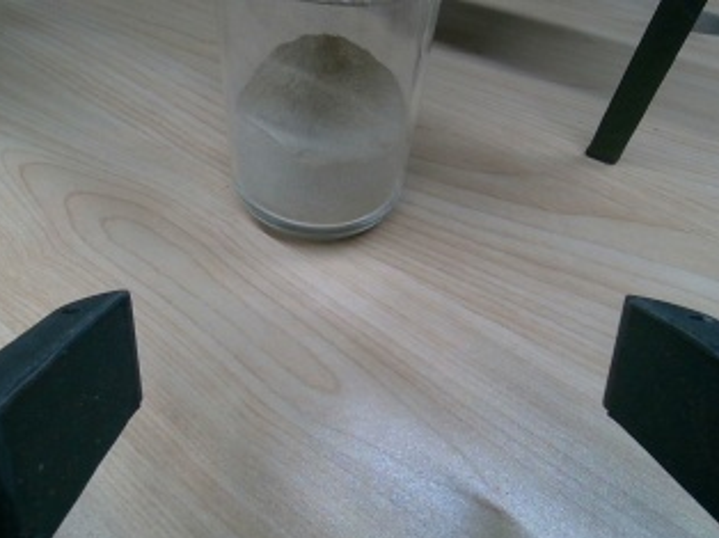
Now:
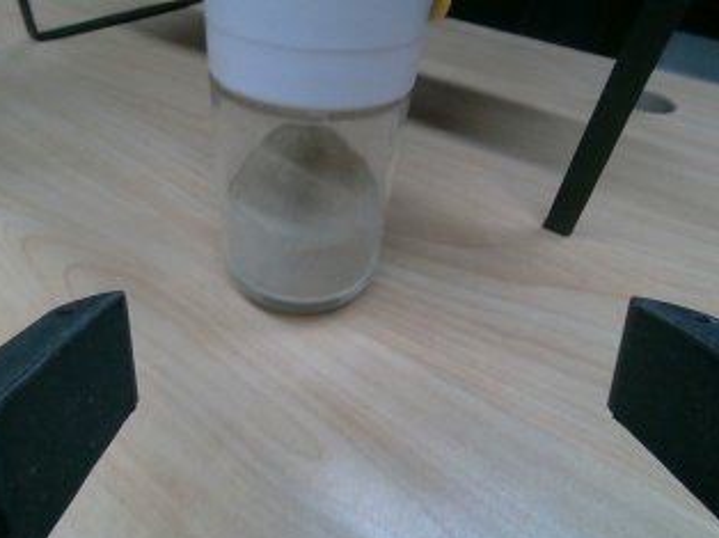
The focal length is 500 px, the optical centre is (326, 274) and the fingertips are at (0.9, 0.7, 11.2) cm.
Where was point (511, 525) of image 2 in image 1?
[550, 466]
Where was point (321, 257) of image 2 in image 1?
[340, 175]
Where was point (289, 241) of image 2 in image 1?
[305, 157]
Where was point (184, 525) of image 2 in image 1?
[189, 459]
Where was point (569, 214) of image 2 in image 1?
[614, 142]
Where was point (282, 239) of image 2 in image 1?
[297, 155]
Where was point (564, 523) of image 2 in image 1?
[608, 465]
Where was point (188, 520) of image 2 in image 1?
[194, 455]
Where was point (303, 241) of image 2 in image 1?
[320, 157]
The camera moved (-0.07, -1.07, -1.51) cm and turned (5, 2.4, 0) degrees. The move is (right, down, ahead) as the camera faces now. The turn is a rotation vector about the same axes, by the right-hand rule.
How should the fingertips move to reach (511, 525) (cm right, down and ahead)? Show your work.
Same point in image 1: (550, 466)
Lens distortion: small
With the camera's turn undone = (550, 466) rotated by (-5, -2.4, 0) degrees = (533, 514)
Parallax in x = 533 - 511 = 22 px
Pixels from centre = 533 - 326 = 207 px
Depth = (focal length * move right - pixels from centre * move ahead) / parallax = (500 * (-0.07) - 207 * (-1.51)) / 22 = (-35 - (-312.57)) / 22 = 277.57 / 22 = 12.6 cm
Right of the camera = (x - centre x) * depth / focal length = (511 - 326) * 12.6 / 500 = 4.7 cm
Down from the camera = (y - centre y) * depth / focal length = (525 - 274) * 12.6 / 500 = 6.3 cm
Offset = (right, down, depth) - fingertips = (4.7, 6.3, 12.6) - (0.9, 0.7, 11.2) = (3.8, 5.6, 1.4) cm
Between the fingers? no
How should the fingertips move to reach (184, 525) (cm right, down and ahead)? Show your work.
Same point in image 1: (189, 459)
Lens distortion: small
With the camera's turn undone = (189, 459) rotated by (-5, -2.4, 0) degrees = (161, 513)
Parallax in x = 161 - 184 = -23 px
Pixels from centre = 161 - 326 = -165 px
Depth = (focal length * move right - pixels from centre * move ahead) / parallax = (500 * (-0.07) - (-165) * (-1.51)) / (-23) = (-35 - 249.15) / (-23) = -284.15 / (-23) = 12.4 cm
Right of the camera = (x - centre x) * depth / focal length = (184 - 326) * 12.4 / 500 = -3.5 cm
Down from the camera = (y - centre y) * depth / focal length = (525 - 274) * 12.4 / 500 = 6.2 cm
Offset = (right, down, depth) - fingertips = (-3.5, 6.2, 12.4) - (0.9, 0.7, 11.2) = (-4.4, 5.5, 1.2) cm
Between the fingers? no
